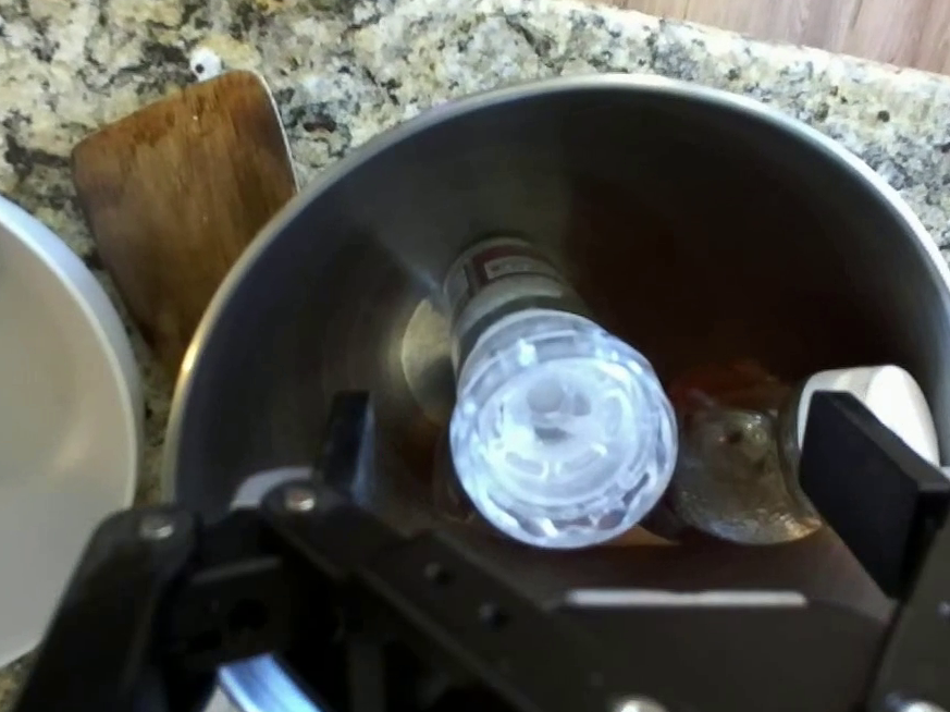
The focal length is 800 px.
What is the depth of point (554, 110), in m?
0.182
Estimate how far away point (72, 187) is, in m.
0.278
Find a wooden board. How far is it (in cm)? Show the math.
Position in the image: (181, 173)
Edge pixels: (105, 266), (293, 176)
Size in pixels = √((293 - 105)² + (266 - 176)²) = 208 px
Actual size ≈ 7.3 cm
Distance from the camera = focal length · actual size / size in pixels = 800 · 7.3 / 208 = 28.1 cm
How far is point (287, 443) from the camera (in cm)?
24.4
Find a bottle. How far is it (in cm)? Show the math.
Position in the image: (563, 421)
Edge pixels: (457, 396), (661, 386)
Size in pixels = √((661 - 457)² + (396 - 386)²) = 204 px
Actual size ≈ 4.5 cm
Distance from the camera = focal length · actual size / size in pixels = 800 · 4.5 / 204 = 17.6 cm
